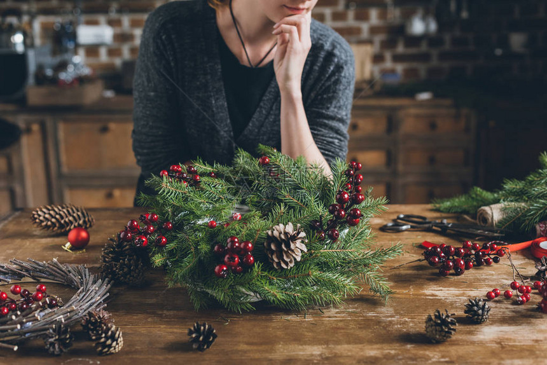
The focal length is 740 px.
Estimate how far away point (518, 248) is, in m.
1.09
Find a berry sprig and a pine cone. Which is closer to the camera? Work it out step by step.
Berry sprig: at (463, 256), depth ≈ 103.9 cm
Pine cone: at (61, 217), depth ≈ 116.6 cm
Compare the depths: 103.9 < 116.6
Closer: berry sprig
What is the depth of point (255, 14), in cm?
147.0
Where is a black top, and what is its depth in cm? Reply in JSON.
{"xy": [242, 86], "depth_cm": 152.7}
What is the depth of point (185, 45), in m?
1.48
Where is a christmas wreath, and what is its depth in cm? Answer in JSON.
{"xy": [257, 232], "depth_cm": 93.1}
